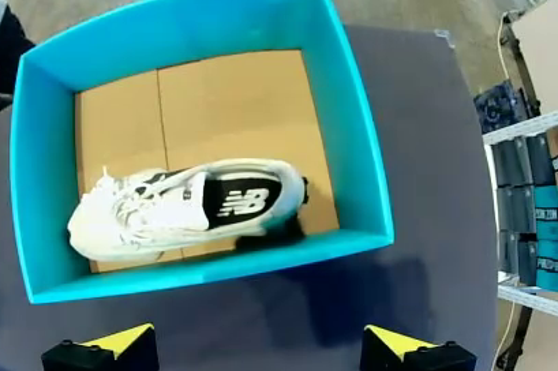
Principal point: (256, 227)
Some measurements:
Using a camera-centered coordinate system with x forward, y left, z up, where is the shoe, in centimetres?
(27.1, 11.8, 1.2)

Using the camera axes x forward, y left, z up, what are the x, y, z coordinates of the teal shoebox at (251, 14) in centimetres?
(27.6, 1.1, 25.4)

